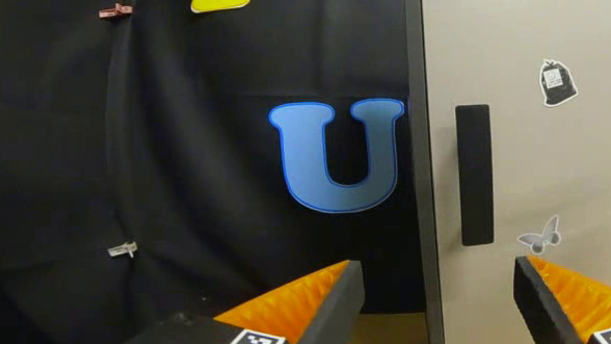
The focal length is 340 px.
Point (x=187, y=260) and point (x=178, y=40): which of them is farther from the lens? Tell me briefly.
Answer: It would be point (x=187, y=260).
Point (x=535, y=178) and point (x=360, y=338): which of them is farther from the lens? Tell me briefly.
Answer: It would be point (x=360, y=338).
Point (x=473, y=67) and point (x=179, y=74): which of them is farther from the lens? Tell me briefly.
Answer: It would be point (x=179, y=74).
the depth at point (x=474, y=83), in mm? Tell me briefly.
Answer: Its depth is about 264 mm.
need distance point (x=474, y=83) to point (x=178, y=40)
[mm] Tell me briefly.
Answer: Around 789 mm, point to point.
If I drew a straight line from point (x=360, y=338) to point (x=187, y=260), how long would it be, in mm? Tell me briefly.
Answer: I get 519 mm.
